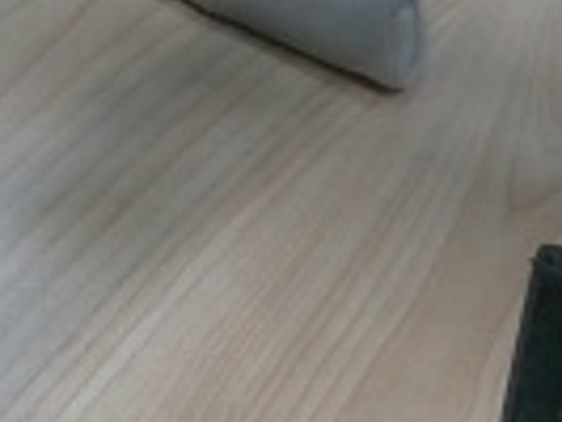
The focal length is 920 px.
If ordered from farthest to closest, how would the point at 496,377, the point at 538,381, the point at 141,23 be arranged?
the point at 141,23, the point at 496,377, the point at 538,381

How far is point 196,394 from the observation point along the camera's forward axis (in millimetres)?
186

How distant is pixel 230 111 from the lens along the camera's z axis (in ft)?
0.82

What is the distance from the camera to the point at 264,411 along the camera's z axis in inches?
7.47

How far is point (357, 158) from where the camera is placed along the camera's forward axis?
25.3 cm

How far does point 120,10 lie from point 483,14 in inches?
4.85

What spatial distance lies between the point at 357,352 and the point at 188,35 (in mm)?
108

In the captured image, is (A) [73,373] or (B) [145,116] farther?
(B) [145,116]

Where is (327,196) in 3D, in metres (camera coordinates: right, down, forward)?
(0.010, -0.004, 0.239)

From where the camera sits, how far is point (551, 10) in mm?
337

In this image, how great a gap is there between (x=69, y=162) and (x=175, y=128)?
0.03 meters

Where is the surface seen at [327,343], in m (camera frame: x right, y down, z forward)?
(0.009, 0.029, 0.207)

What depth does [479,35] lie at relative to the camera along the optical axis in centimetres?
31.2

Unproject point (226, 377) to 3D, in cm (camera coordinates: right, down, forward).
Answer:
(-1.2, 3.5, 19.2)

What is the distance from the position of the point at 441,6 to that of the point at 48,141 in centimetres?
15.2

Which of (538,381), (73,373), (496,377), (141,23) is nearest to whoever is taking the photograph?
(538,381)

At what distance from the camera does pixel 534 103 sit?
0.29m

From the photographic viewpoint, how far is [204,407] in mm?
185

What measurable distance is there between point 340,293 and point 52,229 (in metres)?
0.07

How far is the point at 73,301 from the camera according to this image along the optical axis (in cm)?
19.1

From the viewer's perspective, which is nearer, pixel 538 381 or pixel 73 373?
pixel 538 381

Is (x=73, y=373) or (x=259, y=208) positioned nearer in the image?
(x=73, y=373)

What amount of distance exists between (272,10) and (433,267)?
0.09 meters
